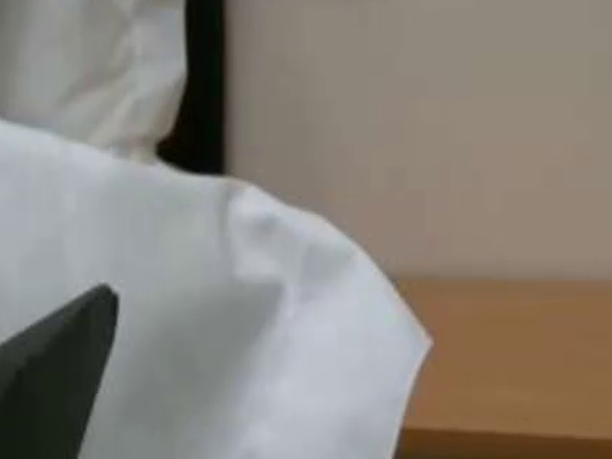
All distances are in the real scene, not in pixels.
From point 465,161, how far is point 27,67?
0.414 metres

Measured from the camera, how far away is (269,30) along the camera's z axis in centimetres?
73.1

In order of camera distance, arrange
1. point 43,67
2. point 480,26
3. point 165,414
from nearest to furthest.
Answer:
point 165,414 < point 43,67 < point 480,26

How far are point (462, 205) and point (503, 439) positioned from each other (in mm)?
355

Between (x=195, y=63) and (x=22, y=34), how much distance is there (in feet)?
0.667

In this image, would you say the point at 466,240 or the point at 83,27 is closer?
the point at 83,27

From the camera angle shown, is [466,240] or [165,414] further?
[466,240]

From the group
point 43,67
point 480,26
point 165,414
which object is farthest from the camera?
point 480,26

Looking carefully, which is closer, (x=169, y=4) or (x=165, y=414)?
(x=165, y=414)

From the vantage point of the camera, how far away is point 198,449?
0.569 ft

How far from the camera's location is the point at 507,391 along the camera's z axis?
44.1 centimetres

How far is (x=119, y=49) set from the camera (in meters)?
0.579

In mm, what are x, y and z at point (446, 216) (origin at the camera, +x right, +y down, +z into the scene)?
(147, -9, 723)

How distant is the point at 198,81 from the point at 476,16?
28.0cm

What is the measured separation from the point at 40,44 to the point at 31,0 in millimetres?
25

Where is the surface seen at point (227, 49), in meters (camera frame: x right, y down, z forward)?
(-0.080, -0.139, 0.740)

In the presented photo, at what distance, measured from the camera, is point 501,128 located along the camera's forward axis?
2.312 feet

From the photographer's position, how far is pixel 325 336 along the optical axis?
178mm

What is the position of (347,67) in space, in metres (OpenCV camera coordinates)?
(0.043, -0.123, 0.723)

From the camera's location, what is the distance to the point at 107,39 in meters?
0.570

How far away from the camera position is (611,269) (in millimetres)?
700

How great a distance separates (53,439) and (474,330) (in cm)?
49.1

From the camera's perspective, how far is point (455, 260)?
72.5 centimetres
